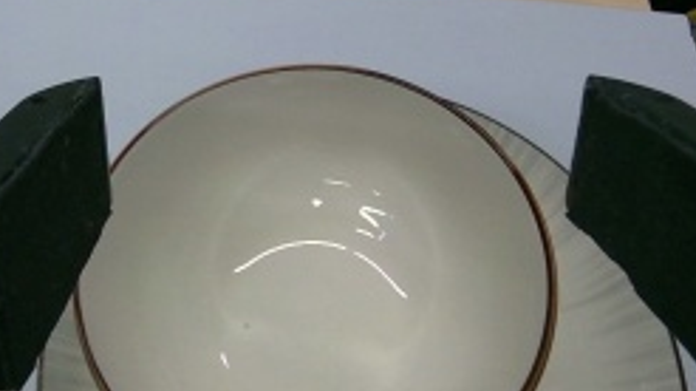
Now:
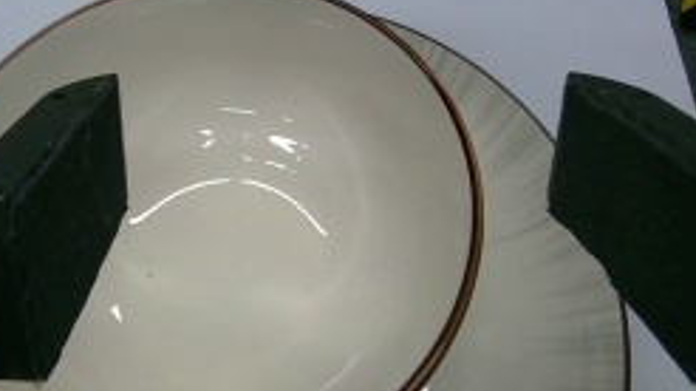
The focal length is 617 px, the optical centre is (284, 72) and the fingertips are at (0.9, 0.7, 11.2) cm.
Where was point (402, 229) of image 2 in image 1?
[479, 291]
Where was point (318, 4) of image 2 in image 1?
[396, 89]
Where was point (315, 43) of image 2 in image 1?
[398, 126]
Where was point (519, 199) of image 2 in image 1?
[584, 269]
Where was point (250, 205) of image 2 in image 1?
[336, 266]
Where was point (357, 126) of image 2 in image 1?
[436, 198]
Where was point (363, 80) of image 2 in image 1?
[442, 159]
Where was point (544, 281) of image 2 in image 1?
[607, 350]
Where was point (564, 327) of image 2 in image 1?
out of view
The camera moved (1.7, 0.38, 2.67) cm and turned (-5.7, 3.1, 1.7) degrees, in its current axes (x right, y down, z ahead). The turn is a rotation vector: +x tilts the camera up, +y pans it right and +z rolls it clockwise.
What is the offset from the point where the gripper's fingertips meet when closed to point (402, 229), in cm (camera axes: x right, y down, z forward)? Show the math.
Match in image 1: (479, 291)
Lens distortion: small
Without the rotation = (479, 291) rotated by (5.7, -3.1, -1.7) degrees = (443, 216)
Parallax in x = 443 - 402 = 41 px
Pixels from centre = 443 - 284 = 159 px
Depth = (focal length * move right - pixels from centre * move ahead) / parallax = (617 * 1.7 - 159 * 2.67) / 41 = (1048.9 - 424.53) / 41 = 624.37 / 41 = 15.2 cm
Right of the camera = (x - centre x) * depth / focal length = (402 - 284) * 15.2 / 617 = 2.9 cm
Down from the camera = (y - centre y) * depth / focal length = (229 - 72) * 15.2 / 617 = 3.9 cm
Offset = (right, down, depth) - fingertips = (2.9, 3.9, 15.2) - (0.9, 0.7, 11.2) = (2.0, 3.2, 4.0) cm
Between the fingers? no
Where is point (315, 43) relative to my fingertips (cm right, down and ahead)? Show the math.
Match in image 1: (398, 126)
Lens distortion: small
Without the rotation = (398, 126) rotated by (5.7, -3.1, -1.7) degrees = (364, 61)
Parallax in x = 364 - 315 = 49 px
Pixels from centre = 364 - 284 = 80 px
Depth = (focal length * move right - pixels from centre * move ahead) / parallax = (617 * 1.7 - 80 * 2.67) / 49 = (1048.9 - 213.6) / 49 = 835.3 / 49 = 17.0 cm
Right of the camera = (x - centre x) * depth / focal length = (315 - 284) * 17.0 / 617 = 0.9 cm
Down from the camera = (y - centre y) * depth / focal length = (43 - 72) * 17.0 / 617 = -0.8 cm
Offset = (right, down, depth) - fingertips = (0.9, -0.8, 17.0) - (0.9, 0.7, 11.2) = (0.0, -1.5, 5.8) cm
Between the fingers? no
